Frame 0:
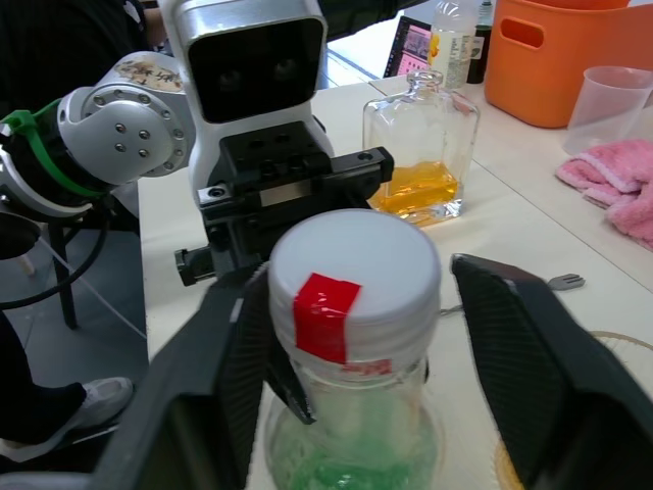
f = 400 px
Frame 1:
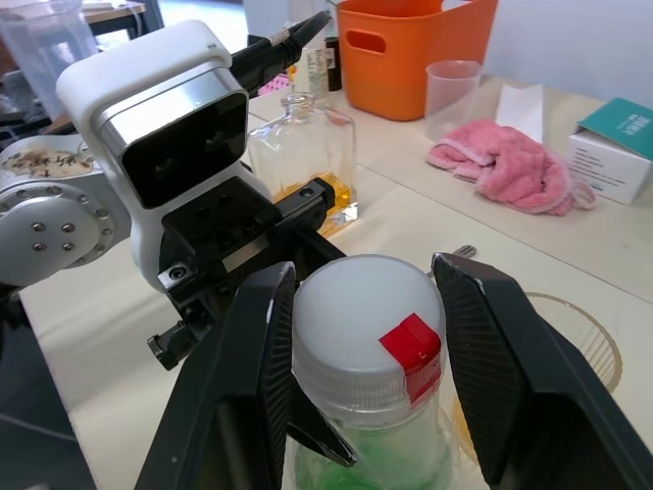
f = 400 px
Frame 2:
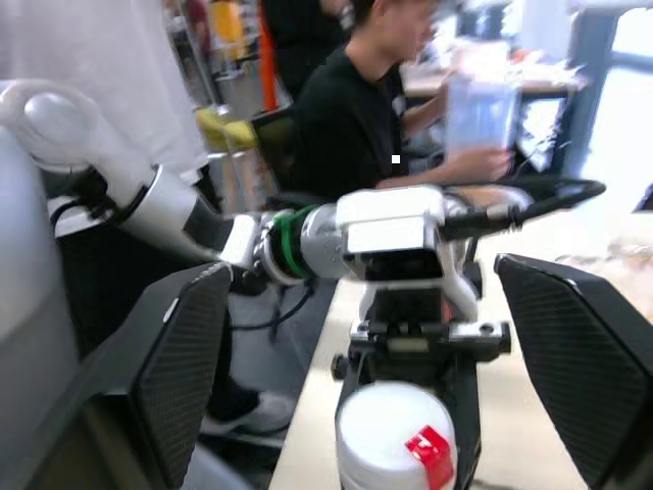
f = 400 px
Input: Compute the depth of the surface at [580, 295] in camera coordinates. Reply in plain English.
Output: About 7.1 centimetres from the camera.
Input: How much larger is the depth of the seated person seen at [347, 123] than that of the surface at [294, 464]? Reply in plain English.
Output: About 56.6 centimetres.
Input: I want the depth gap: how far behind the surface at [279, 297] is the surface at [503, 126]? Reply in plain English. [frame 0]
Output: Roughly 46.8 centimetres.
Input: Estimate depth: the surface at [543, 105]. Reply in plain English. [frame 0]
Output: Around 51.7 centimetres.
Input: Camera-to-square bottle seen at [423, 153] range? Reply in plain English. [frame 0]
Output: That's 34.6 centimetres.
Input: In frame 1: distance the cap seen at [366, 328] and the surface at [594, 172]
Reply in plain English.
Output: Around 45.2 centimetres.
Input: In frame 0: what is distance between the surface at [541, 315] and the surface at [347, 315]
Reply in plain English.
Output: Around 3.3 centimetres.
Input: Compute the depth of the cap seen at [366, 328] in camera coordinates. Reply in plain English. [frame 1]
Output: 8.6 centimetres.
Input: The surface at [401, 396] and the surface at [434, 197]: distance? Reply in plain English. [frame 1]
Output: approx 38.5 centimetres
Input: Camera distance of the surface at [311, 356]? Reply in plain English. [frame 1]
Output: Roughly 8.8 centimetres.
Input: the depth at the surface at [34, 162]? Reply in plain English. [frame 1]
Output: Looks like 18.1 centimetres.
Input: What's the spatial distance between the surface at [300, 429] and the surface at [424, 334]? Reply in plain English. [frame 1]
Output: Somewhere around 4.8 centimetres.
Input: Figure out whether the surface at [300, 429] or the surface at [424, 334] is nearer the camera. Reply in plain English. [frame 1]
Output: Pretty sure it's the surface at [424, 334].
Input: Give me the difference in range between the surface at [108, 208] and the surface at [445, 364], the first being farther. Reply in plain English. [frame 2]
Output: 10.9 centimetres.
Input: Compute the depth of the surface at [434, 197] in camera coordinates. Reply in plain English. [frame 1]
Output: The surface at [434, 197] sits about 45.3 centimetres away.
